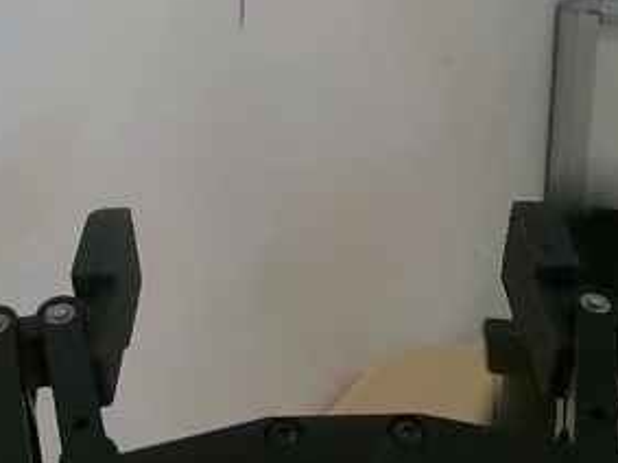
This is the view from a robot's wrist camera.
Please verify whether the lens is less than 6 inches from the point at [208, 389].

No

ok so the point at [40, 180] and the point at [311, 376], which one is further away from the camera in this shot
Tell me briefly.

Farther: the point at [311, 376]

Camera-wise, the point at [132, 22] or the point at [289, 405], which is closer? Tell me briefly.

Pretty sure it's the point at [132, 22].

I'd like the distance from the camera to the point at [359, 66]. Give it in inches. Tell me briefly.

The depth is 16.9 inches.

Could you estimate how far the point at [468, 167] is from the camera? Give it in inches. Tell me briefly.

Depth: 24.3 inches.

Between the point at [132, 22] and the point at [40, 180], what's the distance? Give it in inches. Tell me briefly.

Close to 2.3 inches.

